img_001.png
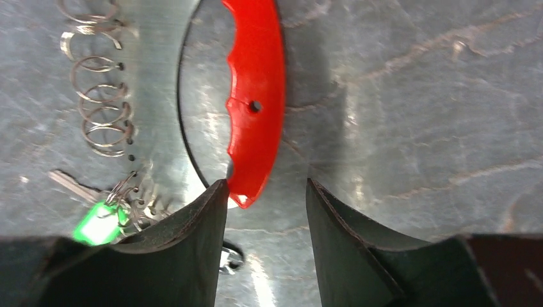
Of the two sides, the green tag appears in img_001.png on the left.
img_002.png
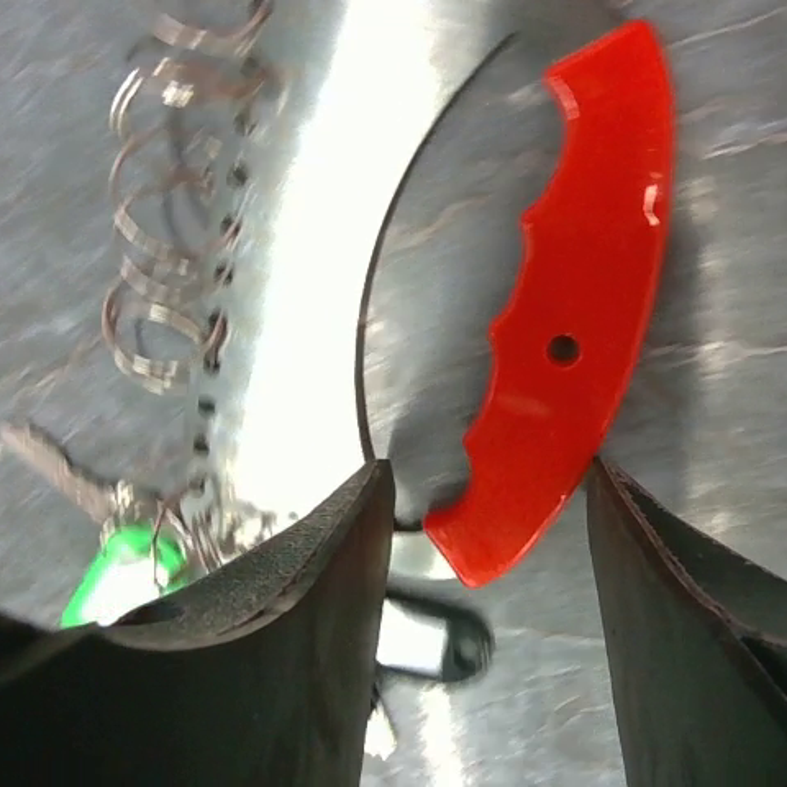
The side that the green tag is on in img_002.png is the left.
